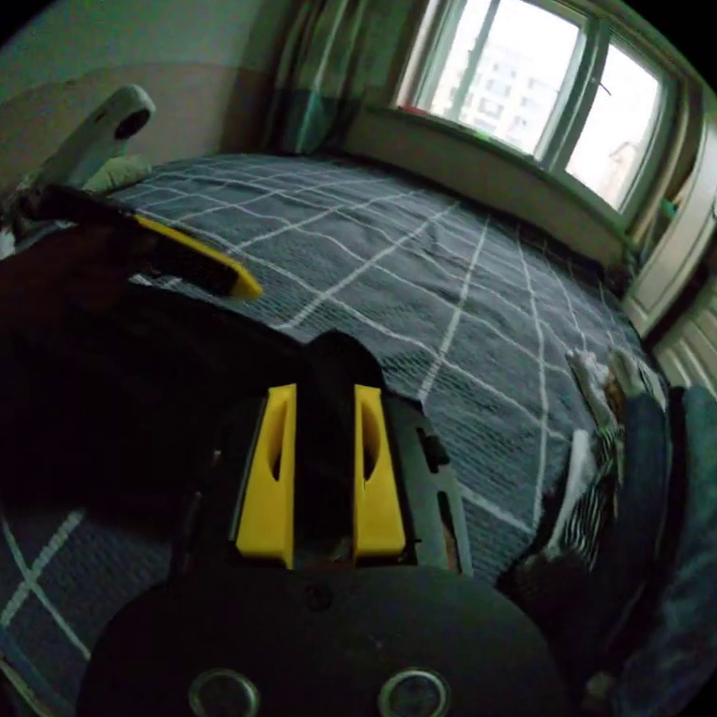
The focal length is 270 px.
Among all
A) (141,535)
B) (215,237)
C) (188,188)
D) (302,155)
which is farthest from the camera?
(302,155)

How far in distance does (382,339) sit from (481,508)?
289 millimetres

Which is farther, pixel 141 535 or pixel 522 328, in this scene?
pixel 522 328

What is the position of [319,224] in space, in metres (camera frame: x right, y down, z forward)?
(-0.100, -0.370, 0.691)

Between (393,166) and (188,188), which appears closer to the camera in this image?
(188,188)

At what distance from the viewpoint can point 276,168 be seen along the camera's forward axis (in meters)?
1.15

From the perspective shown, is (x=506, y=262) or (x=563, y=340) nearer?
(x=563, y=340)

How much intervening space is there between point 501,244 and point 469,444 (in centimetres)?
117.8

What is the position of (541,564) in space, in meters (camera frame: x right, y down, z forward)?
(0.188, 0.193, 0.178)

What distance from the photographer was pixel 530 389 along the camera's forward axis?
18.20 inches

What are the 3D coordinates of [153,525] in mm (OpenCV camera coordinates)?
(-194, 153, 174)

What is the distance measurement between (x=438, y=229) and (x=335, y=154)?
4.633 ft

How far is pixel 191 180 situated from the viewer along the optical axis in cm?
83.7

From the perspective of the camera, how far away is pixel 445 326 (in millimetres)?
519

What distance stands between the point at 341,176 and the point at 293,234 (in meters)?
0.90

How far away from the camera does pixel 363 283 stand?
543mm

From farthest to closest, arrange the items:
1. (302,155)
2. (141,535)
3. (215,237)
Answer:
1. (302,155)
2. (215,237)
3. (141,535)

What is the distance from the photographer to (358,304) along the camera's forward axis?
0.49 m

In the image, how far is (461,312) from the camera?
1.892 feet

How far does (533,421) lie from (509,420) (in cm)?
6.2

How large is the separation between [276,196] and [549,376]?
3.073 ft

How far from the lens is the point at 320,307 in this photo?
1.489 ft

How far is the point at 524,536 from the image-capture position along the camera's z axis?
0.862 ft
